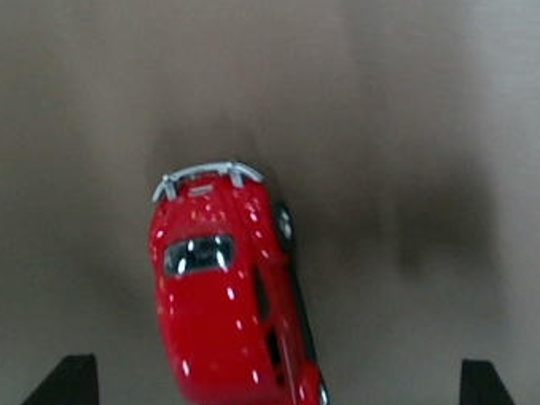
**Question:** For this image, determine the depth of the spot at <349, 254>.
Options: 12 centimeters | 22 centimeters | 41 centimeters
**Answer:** 22 centimeters

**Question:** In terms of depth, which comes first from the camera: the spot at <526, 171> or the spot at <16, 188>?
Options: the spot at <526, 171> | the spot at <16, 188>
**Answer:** the spot at <526, 171>

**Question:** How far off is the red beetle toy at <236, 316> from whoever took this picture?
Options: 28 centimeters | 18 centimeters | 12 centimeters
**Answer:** 18 centimeters

